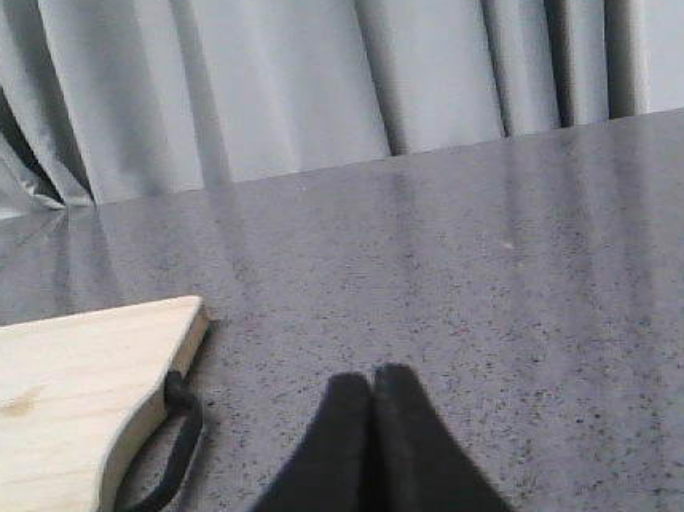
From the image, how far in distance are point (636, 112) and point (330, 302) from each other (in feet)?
1.43

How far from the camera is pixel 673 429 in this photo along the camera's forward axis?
0.28 meters

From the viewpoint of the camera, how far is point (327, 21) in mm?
702

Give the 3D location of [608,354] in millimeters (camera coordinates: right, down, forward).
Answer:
(115, 42, 335)

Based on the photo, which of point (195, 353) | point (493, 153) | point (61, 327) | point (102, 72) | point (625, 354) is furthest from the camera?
point (102, 72)

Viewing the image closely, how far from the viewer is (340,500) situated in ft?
0.27

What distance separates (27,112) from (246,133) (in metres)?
0.20

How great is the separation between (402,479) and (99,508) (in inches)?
8.82

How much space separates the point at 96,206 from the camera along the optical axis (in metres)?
0.77

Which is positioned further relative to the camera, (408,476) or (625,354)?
(625,354)

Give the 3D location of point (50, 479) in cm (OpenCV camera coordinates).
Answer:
(-10.6, 8.1, 29.8)

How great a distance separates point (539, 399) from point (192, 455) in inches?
5.50

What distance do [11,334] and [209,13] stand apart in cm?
39.6

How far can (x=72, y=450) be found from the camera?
1.028 feet

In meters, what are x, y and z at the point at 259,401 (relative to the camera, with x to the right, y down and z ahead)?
(-0.037, 0.065, 0.357)

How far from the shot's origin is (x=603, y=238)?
458mm

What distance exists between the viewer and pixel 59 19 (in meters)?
0.70

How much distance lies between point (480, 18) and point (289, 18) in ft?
0.57

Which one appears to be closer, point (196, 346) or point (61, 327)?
point (196, 346)

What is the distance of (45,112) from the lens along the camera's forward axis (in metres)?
0.74

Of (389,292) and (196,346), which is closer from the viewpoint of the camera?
(196,346)

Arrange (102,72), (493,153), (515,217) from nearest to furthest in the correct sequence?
(515,217) → (493,153) → (102,72)

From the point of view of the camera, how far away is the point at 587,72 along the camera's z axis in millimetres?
710
